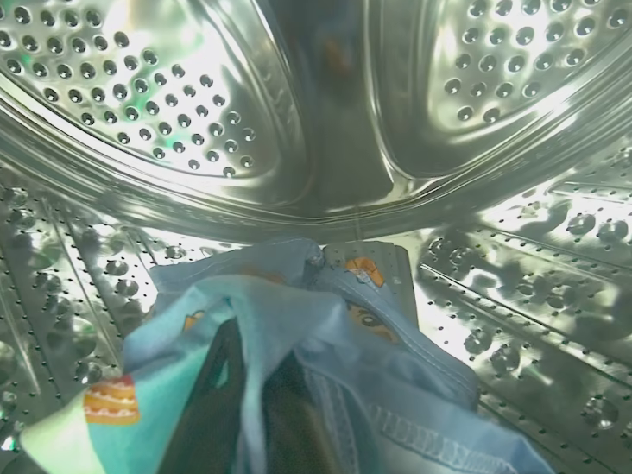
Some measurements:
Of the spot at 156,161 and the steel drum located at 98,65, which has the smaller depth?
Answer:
the steel drum located at 98,65
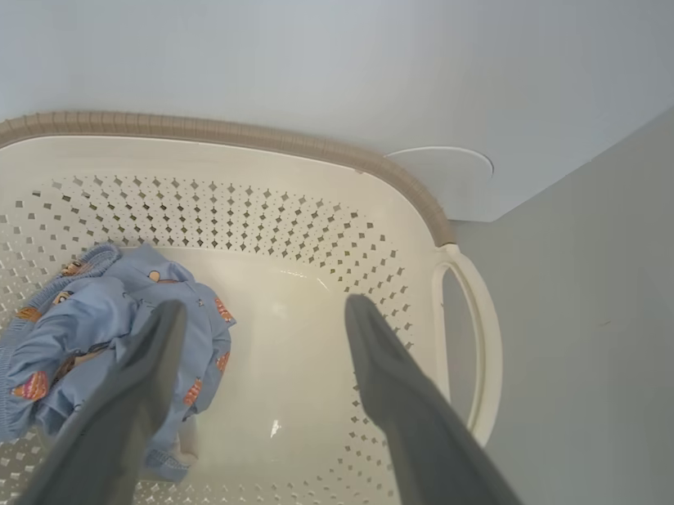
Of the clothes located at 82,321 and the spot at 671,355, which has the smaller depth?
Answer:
the clothes located at 82,321
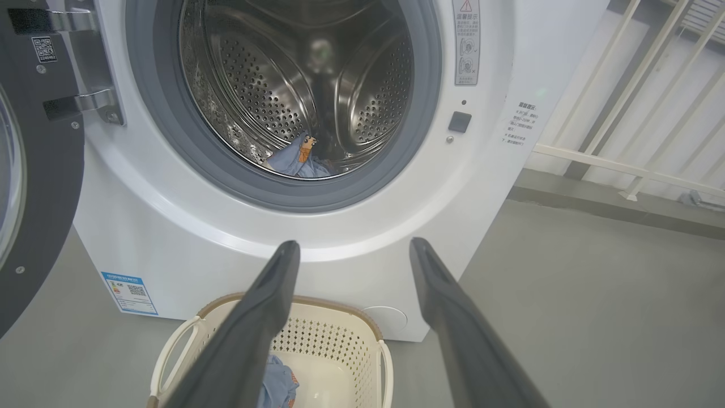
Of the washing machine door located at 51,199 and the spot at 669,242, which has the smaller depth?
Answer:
the washing machine door located at 51,199
